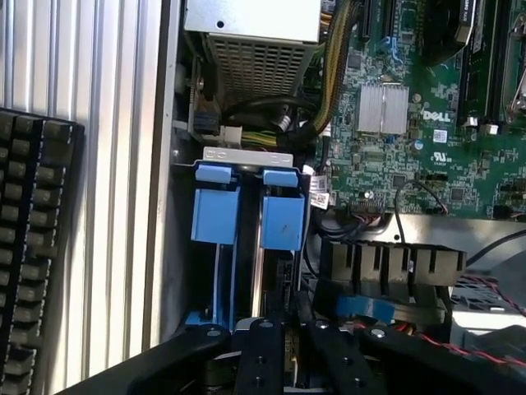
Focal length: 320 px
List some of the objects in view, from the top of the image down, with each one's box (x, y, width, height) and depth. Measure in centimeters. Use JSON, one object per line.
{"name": "green motherboard", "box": [327, 0, 199, 221], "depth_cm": 30.4}
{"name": "silver heat sink", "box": [184, 0, 137, 105], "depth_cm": 15.7}
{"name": "black yellow cable bundle", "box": [276, 0, 86, 151], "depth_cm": 21.5}
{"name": "silver heat sink", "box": [358, 84, 51, 51], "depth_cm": 29.1}
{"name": "black keyboard", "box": [0, 108, 84, 287], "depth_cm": 27.9}
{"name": "black yellow cable bundle", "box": [242, 131, 34, 16], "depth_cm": 22.7}

